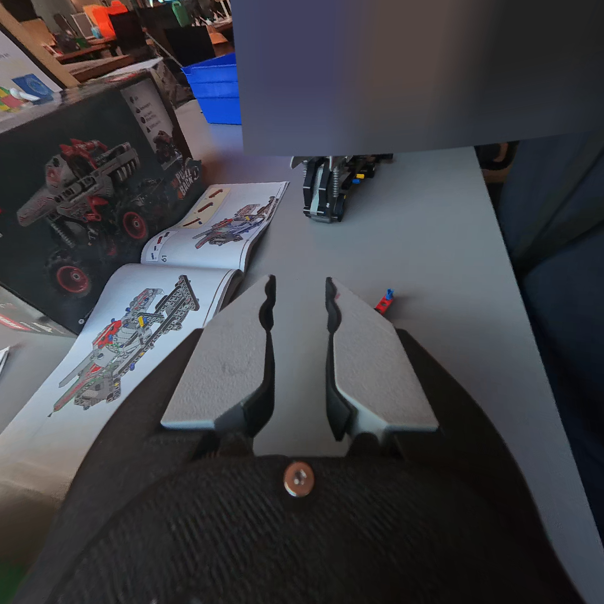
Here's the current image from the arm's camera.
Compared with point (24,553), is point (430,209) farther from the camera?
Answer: yes
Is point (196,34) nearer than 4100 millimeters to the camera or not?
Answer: yes
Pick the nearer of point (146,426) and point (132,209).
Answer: point (146,426)
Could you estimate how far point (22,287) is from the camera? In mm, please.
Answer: approx. 187 millimeters
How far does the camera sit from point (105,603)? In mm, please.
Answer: approx. 37 millimeters
